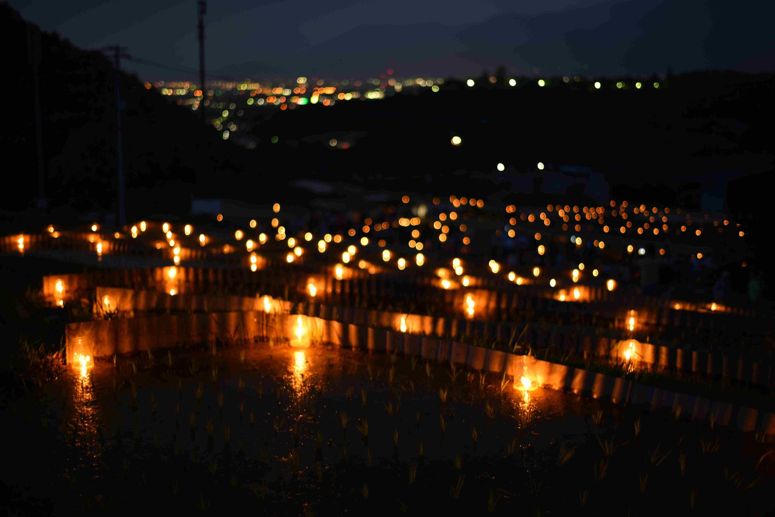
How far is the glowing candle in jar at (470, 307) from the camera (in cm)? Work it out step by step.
Edge pixels: (470, 294), (470, 317)
Actual size ≈ 36.2 cm
Apparent size = 317 − 294 = 23 px
Focal length ≈ 710 px
Depth = focal length × actual size / apparent size = 710 × 36.2 / 23 = 1117.5 cm
